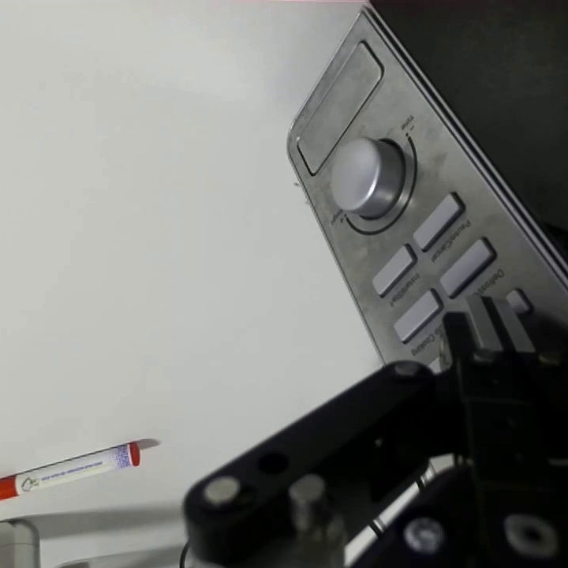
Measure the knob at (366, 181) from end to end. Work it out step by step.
Actual span ≈ 3.1 cm
Edges: (362, 219), (372, 139)
Apparent span = √((372 − 362)² + (219 − 139)²) = 81 px
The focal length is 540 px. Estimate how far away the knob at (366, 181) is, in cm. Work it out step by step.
Depth = focal length × actual span / apparent span = 540 × 3.1 / 81 = 20.7 cm
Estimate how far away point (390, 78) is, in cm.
22.1
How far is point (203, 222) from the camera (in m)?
0.323
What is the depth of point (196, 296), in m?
0.376
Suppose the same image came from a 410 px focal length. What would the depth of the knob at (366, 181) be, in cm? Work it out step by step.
Depth = focal length × actual span / apparent span = 410 × 3.1 / 81 = 15.7 cm
